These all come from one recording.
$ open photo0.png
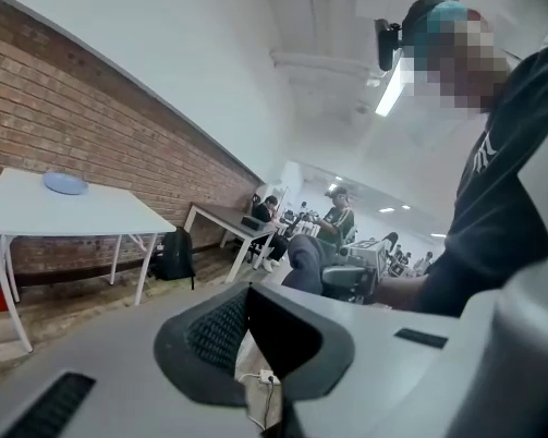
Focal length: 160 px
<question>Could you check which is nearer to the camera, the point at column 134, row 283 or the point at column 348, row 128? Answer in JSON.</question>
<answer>{"answer": "point at column 134, row 283"}</answer>
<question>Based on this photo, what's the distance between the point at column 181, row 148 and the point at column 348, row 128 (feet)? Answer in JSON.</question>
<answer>{"answer_ft": 12.1}</answer>
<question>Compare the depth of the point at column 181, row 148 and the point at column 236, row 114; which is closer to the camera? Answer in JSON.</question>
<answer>{"answer": "point at column 181, row 148"}</answer>
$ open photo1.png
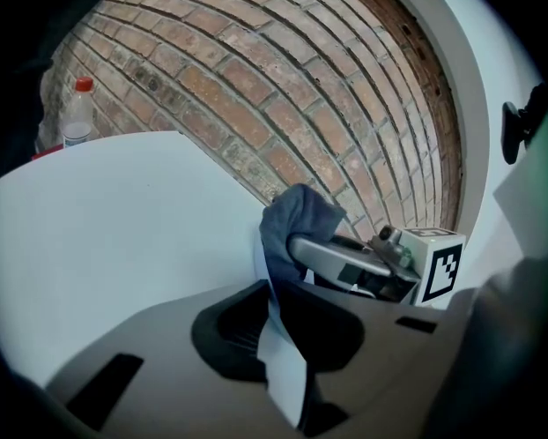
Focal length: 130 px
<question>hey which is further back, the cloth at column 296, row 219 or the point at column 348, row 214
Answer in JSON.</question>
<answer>{"answer": "point at column 348, row 214"}</answer>
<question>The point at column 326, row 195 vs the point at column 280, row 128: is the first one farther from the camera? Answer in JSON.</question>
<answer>{"answer": true}</answer>
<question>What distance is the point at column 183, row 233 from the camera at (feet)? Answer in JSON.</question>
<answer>{"answer_ft": 0.4}</answer>
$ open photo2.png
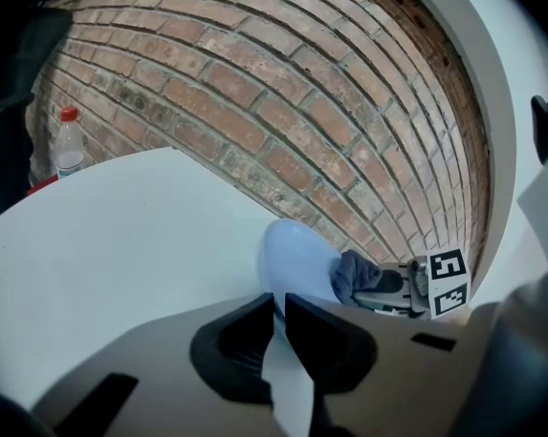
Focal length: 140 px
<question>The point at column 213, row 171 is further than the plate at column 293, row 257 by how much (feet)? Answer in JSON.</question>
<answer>{"answer_ft": 0.2}</answer>
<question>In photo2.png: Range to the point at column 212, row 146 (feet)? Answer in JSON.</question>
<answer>{"answer_ft": 0.8}</answer>
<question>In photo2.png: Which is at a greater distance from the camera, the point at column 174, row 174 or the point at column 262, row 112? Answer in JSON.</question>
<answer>{"answer": "point at column 262, row 112"}</answer>
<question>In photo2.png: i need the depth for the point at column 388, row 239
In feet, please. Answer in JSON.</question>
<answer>{"answer_ft": 1.2}</answer>
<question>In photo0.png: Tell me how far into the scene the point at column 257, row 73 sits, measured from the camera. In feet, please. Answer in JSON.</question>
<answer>{"answer_ft": 5.2}</answer>
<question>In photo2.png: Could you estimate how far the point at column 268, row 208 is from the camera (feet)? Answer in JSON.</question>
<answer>{"answer_ft": 1.0}</answer>
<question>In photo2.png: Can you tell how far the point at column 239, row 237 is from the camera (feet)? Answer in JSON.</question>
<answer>{"answer_ft": 0.6}</answer>
